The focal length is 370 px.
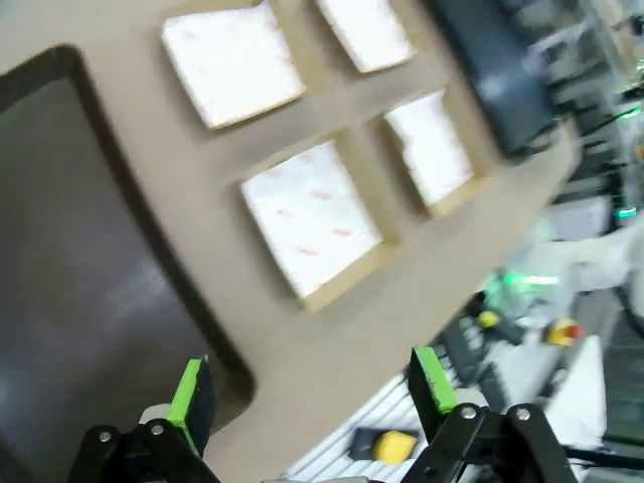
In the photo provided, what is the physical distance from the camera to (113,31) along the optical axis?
0.29 meters

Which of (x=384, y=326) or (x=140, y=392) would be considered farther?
(x=384, y=326)

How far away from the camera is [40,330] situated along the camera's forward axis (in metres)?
0.25

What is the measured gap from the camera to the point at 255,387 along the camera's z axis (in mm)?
307

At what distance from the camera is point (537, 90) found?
609 millimetres

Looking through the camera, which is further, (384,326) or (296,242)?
(384,326)

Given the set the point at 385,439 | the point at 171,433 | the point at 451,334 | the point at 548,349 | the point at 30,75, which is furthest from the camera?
the point at 548,349

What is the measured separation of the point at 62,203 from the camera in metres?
0.27

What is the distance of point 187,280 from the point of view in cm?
29.2

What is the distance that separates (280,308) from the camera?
0.36m

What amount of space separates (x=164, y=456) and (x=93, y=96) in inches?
12.14

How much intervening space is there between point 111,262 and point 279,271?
0.16m

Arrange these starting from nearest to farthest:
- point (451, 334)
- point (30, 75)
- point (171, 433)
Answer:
1. point (171, 433)
2. point (30, 75)
3. point (451, 334)

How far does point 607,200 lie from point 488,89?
1852 mm

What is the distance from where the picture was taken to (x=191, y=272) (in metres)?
0.32

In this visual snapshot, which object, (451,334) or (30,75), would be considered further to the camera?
(451,334)

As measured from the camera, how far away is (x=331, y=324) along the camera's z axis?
1.250 feet

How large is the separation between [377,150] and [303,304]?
0.658 ft

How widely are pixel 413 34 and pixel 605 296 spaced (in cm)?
316.0

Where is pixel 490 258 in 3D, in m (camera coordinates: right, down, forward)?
(0.252, 0.017, 0.505)

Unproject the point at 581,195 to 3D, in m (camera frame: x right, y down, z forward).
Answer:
(1.616, -0.317, 1.854)

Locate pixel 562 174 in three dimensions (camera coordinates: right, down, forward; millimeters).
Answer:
(505, -151, 637)

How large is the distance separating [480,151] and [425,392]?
1.599ft
